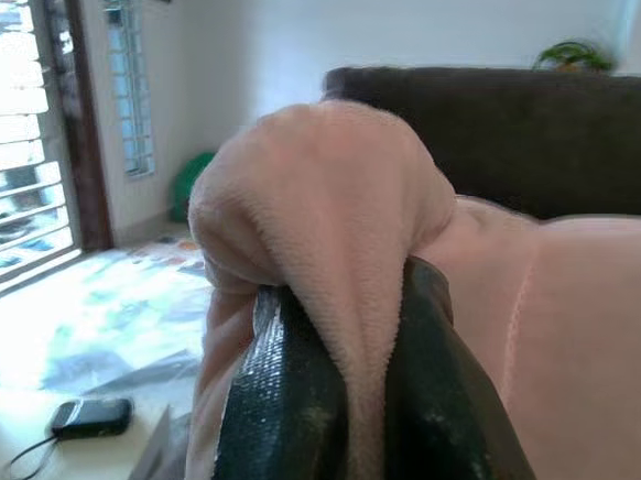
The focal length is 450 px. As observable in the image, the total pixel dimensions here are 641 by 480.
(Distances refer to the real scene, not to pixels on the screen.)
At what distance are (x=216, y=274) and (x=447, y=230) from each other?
58 millimetres

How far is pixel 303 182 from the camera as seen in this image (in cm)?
7.1

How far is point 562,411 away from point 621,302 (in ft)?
0.11

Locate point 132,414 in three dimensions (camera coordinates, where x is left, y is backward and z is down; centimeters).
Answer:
(34.3, -79.7, 31.8)

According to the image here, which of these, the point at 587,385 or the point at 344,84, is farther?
the point at 344,84

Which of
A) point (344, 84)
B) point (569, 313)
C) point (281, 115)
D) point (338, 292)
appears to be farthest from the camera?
point (344, 84)

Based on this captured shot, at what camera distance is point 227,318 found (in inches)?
4.47

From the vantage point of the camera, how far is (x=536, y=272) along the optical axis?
110mm

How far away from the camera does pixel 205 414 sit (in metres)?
0.11

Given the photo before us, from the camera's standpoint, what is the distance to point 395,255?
69 mm

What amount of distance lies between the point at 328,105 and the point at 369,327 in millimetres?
46

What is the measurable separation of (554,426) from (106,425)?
0.83 metres

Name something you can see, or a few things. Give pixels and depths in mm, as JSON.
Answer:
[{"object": "plush fabric", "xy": [332, 238], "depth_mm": 66}]

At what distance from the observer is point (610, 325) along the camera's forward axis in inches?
4.04

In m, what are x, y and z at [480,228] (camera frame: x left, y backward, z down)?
(-0.041, -0.116, -0.003)

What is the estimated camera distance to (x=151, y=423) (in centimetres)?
78.7

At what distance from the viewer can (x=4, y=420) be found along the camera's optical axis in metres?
0.77

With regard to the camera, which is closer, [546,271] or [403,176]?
[403,176]
